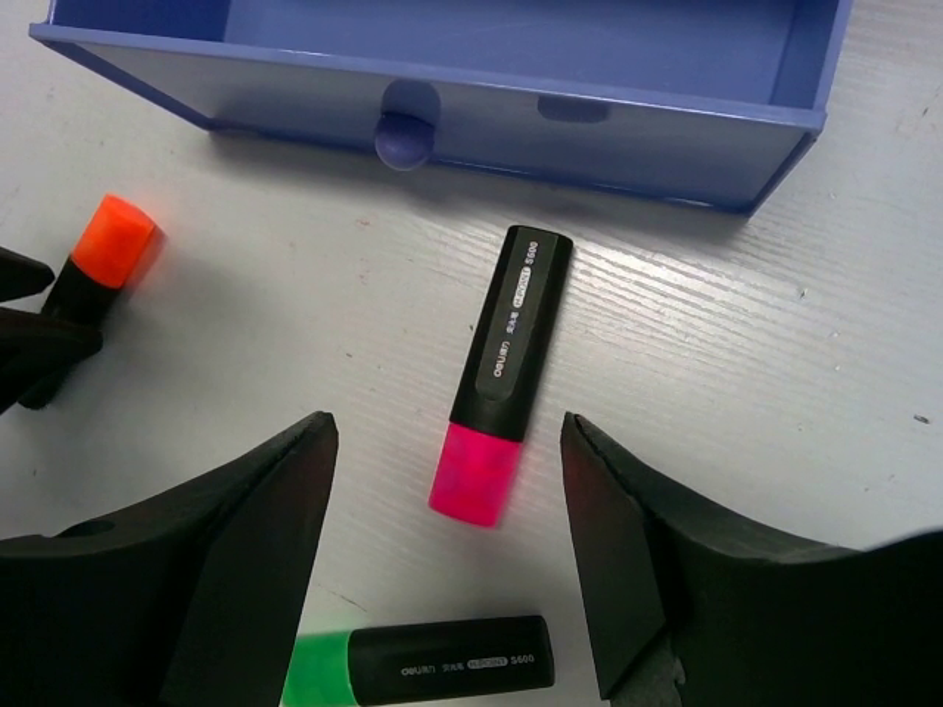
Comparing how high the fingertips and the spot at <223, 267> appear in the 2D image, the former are lower.
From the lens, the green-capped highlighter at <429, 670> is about 0.20 m away.
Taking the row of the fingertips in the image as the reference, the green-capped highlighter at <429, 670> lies below it.
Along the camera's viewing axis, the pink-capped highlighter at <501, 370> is 0.20 m out.
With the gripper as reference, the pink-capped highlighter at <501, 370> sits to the right.
